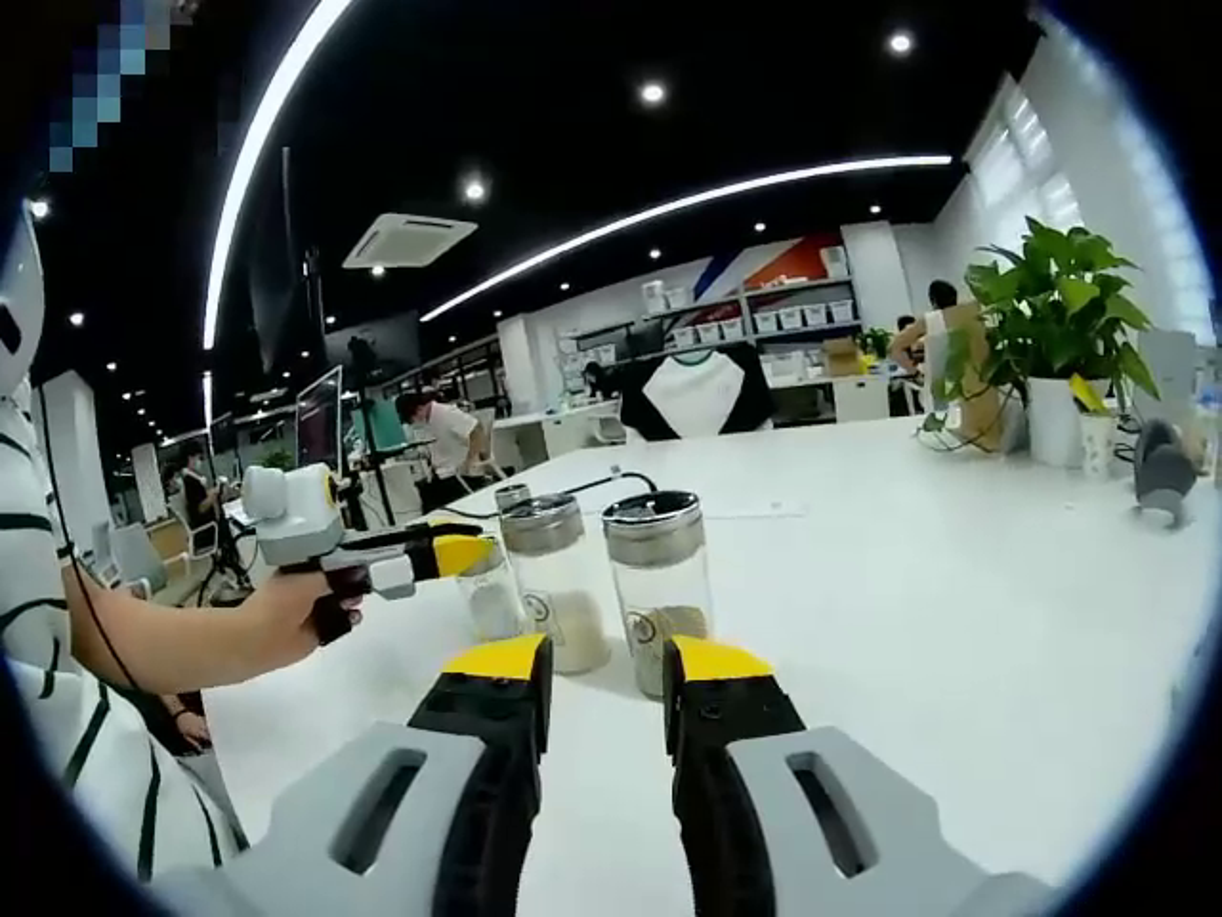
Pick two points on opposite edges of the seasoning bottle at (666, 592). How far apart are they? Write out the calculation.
Actual size: about 4.8 cm
Edges: (620, 601), (708, 584)
Apparent size = sqrt((708 - 620)^2 + (601 - 584)^2) = 90 px
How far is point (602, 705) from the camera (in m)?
0.220
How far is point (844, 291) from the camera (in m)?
3.931
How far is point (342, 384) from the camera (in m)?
0.702
